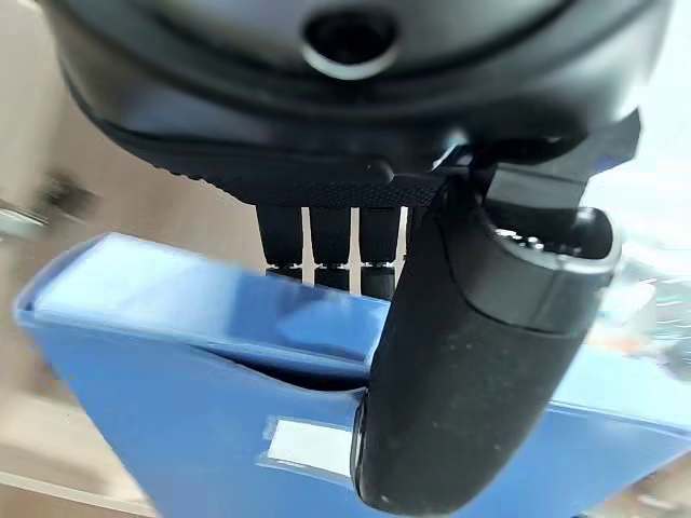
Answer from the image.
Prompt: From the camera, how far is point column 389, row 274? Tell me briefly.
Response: The depth is 153 mm.

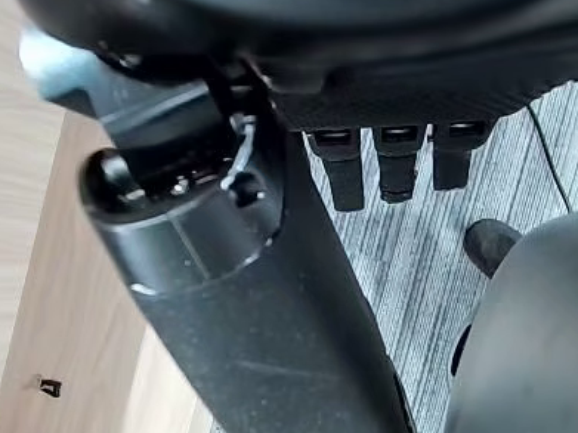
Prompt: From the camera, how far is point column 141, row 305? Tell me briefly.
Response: The depth is 63 mm.

